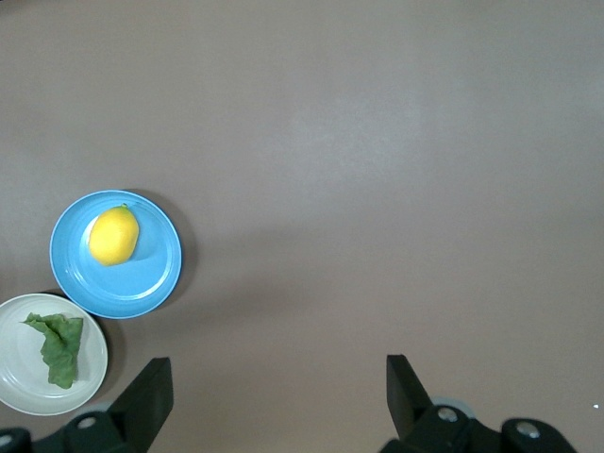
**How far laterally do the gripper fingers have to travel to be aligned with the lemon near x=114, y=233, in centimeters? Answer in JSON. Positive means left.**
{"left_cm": 24.9}

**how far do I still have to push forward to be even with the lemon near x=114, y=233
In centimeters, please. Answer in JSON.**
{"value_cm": 34.5}

